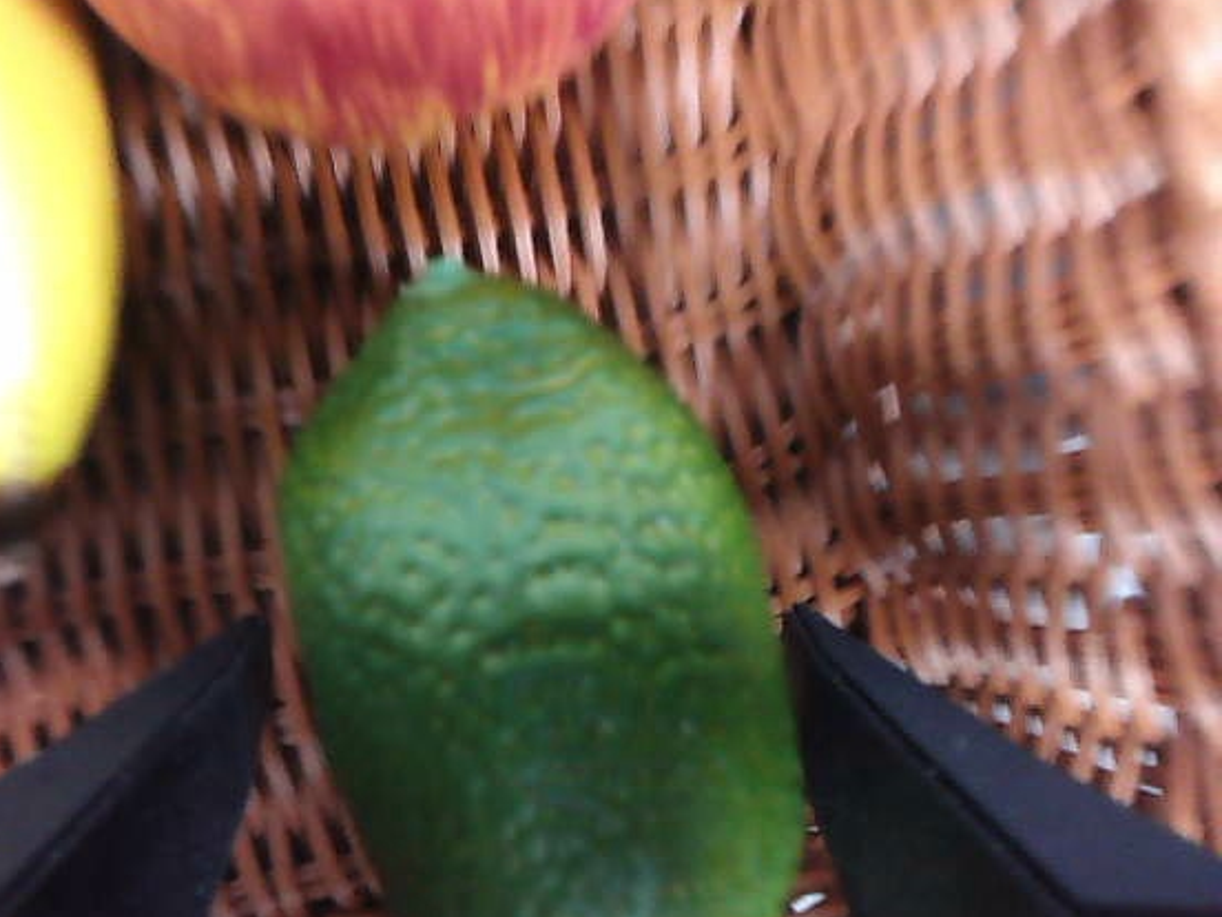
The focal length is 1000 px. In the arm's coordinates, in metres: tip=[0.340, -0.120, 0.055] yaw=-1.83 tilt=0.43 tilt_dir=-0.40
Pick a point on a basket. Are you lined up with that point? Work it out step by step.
Basket: at (957, 311)
Spot straight below the gripper: (538, 639)
Error right in the picture: about 0.054 m
Error up in the picture: about 0.040 m
Picture right, in the arm's axes = (cos(yaw), sin(yaw)) = (cos(-1.83), sin(-1.83)) = (-0.256, -0.967)
Picture up, in the arm's axes = (-sin(yaw), cos(yaw)) = (0.967, -0.256)
Move = error right * picture right + error up * picture up = 0.054 * (-0.256, -0.967) + 0.040 * (0.967, -0.256) = (0.025, -0.062) m
New position = tip + move = (0.340, -0.120) + (0.025, -0.062) = (0.365, -0.182) m
Distance to move = sqrt(0.025^2 + (-0.062)^2) = 0.067 m
Lined up (within 0.02 m)? 0.067 >= 0.02, so no
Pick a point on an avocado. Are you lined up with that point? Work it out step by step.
Avocado: at (536, 605)
Spot straight below the gripper: (538, 639)
Error right in the picture: about -0.002 m
Error up in the picture: about 0.008 m
Picture right, in the arm's axes = (cos(yaw), sin(yaw)) = (cos(-1.83), sin(-1.83)) = (-0.256, -0.967)
Picture up, in the arm's axes = (-sin(yaw), cos(yaw)) = (0.967, -0.256)
Move = error right * picture right + error up * picture up = -0.002 * (-0.256, -0.967) + 0.008 * (0.967, -0.256) = (0.008, 0.000) m
New position = tip + move = (0.340, -0.120) + (0.008, 0.000) = (0.348, -0.120) m
Distance to move = sqrt(0.008^2 + 0.000^2) = 0.008 m
Lined up (within 0.02 m)? 0.008 < 0.02, so yes
